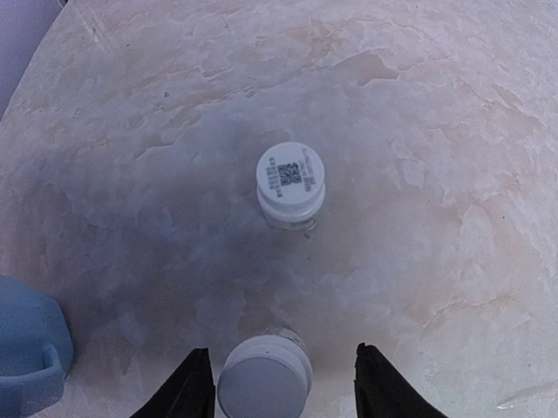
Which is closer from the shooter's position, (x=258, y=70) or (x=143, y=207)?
(x=143, y=207)

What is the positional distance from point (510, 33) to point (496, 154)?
15.0cm

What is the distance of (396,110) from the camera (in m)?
0.175

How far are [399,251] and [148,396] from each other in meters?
0.157

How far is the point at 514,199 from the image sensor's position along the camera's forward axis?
153 millimetres

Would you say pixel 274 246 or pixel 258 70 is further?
pixel 258 70

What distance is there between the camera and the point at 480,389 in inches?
4.90

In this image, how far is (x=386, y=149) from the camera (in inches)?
6.60

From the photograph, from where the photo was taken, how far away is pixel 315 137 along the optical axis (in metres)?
0.173

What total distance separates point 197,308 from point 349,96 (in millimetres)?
152

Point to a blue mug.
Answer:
[26, 347]

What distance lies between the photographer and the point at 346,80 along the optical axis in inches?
7.21

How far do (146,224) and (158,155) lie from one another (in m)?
0.043

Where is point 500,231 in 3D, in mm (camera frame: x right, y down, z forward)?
(130, 13, 149)

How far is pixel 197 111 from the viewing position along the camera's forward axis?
0.184m

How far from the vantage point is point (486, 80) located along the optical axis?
7.05 inches

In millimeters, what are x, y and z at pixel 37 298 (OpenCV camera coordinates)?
(-133, 49, 128)

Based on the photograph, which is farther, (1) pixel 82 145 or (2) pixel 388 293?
(1) pixel 82 145
